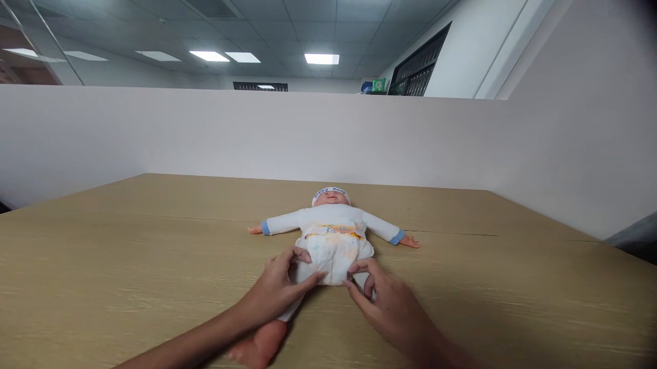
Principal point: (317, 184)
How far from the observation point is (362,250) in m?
0.33

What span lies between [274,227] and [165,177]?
2.968 feet

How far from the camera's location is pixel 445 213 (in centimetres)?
64.5

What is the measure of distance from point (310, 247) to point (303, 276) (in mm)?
64

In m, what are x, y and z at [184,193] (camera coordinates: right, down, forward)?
(-0.791, 0.075, 0.973)

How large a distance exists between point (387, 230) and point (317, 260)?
22.6 centimetres

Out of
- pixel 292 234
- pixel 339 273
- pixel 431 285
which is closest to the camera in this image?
pixel 339 273

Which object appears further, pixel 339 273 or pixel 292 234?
pixel 292 234

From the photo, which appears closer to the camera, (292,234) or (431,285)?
(431,285)

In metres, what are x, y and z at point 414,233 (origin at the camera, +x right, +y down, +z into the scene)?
(0.313, 0.210, 0.527)

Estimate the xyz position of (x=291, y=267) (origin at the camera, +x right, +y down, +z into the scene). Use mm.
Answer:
(-49, 213, 313)

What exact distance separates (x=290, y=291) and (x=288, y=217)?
23.9cm

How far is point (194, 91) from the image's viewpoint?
70.8 cm

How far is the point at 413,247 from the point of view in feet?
1.41

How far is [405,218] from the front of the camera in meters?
0.59

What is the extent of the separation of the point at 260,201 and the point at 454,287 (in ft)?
2.92

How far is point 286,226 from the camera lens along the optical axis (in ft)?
1.47

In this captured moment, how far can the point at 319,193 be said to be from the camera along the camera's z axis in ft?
1.73

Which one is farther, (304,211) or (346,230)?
(304,211)

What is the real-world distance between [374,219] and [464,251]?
259 millimetres

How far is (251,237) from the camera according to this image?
0.47m

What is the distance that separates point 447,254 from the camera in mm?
418

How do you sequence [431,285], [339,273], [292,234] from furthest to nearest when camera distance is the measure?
[292,234], [431,285], [339,273]
